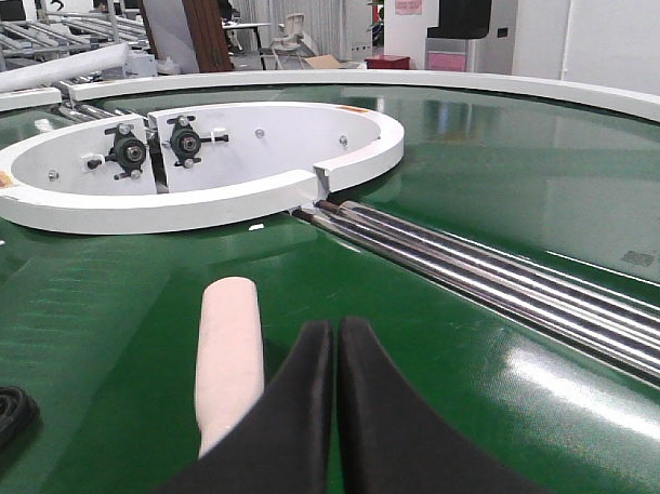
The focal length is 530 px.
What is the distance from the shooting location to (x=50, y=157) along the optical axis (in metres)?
0.88

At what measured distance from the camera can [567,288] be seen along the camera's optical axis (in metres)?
0.47

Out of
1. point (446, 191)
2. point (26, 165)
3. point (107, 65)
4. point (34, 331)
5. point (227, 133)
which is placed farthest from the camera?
point (107, 65)

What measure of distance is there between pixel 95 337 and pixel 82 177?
60.0 centimetres

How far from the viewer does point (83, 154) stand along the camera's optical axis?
3.110ft

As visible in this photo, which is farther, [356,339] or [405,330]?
[405,330]

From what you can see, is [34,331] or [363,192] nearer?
[34,331]

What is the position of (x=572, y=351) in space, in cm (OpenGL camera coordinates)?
(17.5, -7.6, -39.1)

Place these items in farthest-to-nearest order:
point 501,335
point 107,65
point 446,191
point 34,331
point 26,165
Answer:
point 107,65, point 26,165, point 446,191, point 34,331, point 501,335

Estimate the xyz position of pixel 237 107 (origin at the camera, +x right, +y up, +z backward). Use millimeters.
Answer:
(-194, 294, -1113)

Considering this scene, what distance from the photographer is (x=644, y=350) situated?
392mm

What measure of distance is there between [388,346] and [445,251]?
177mm

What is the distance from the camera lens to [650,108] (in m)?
1.03

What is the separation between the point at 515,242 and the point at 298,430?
0.53 meters

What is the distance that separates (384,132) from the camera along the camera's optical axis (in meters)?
0.85

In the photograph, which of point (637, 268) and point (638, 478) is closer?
point (638, 478)

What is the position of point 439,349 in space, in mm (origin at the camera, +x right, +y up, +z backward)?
(81, -76, -399)

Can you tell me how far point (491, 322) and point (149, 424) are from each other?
0.26 metres

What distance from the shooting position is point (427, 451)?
69 mm

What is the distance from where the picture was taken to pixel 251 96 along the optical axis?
4.844 ft

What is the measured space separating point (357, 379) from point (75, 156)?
3.179 ft

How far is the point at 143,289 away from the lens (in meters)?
0.50

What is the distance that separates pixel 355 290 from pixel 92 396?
224 millimetres
